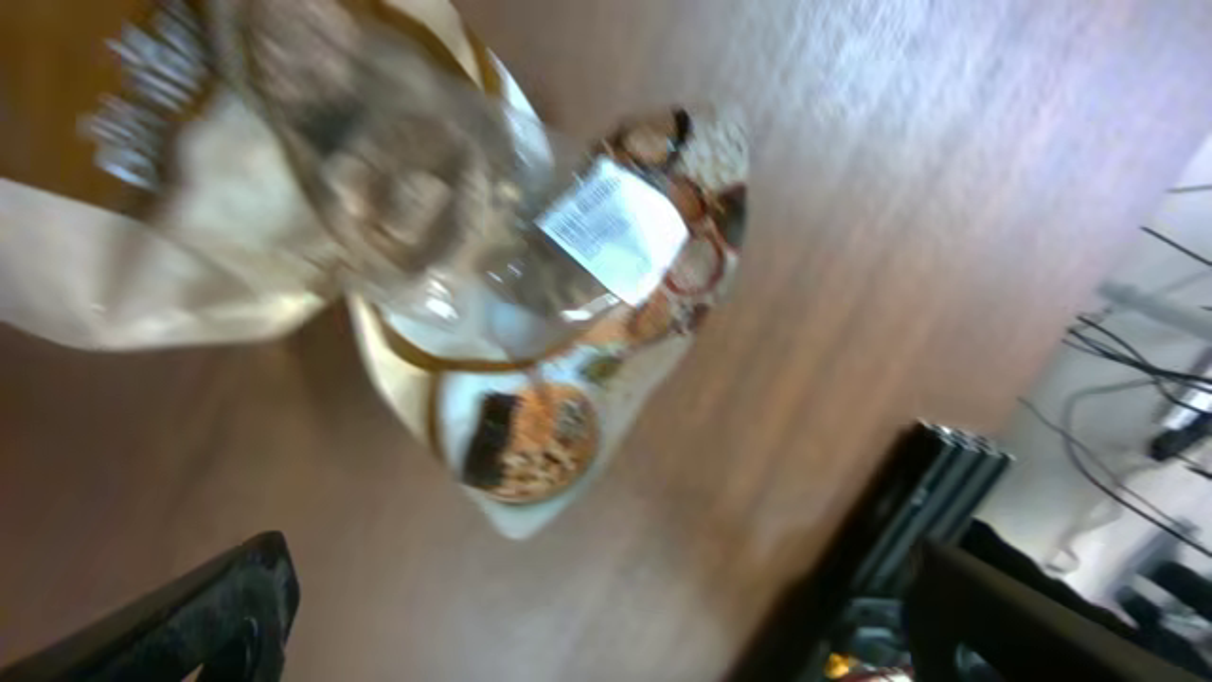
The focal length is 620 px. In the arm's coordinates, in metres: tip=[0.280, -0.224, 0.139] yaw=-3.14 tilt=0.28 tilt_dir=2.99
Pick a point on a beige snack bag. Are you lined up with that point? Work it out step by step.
Beige snack bag: pixel (279, 154)
Spot straight below the gripper: (505, 300)
Gap right in the picture: about -0.055 m
Gap up in the picture: about 0.044 m
Picture right, in the arm's axes = (cos(yaw), sin(yaw)) = (cos(-3.14), sin(-3.14)) = (-1.000, -0.002)
Picture up, in the arm's axes = (-sin(yaw), cos(yaw)) = (0.002, -1.000)
Move = gap right * picture right + gap up * picture up = -0.055 * (-1.000, -0.002) + 0.044 * (0.002, -1.000) = (0.055, -0.044) m
Target = tip + move = (0.280, -0.224) + (0.055, -0.044) = (0.335, -0.268) m
Distance to move = sqrt(0.055^2 + (-0.044)^2) = 0.070 m
Lined up (within 0.02 m)? 0.070 >= 0.02, so no
